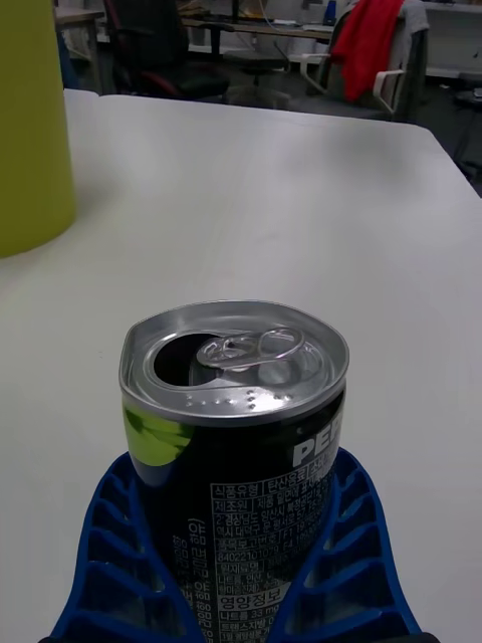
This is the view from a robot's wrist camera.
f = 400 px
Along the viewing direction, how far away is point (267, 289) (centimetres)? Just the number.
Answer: 31.2
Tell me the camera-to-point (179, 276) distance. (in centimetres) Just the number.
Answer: 32.0
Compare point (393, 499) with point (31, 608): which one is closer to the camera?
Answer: point (31, 608)
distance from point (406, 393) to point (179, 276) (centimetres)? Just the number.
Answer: 18.8
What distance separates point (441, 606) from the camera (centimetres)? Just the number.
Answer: 16.0
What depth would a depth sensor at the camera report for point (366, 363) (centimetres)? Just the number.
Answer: 26.0
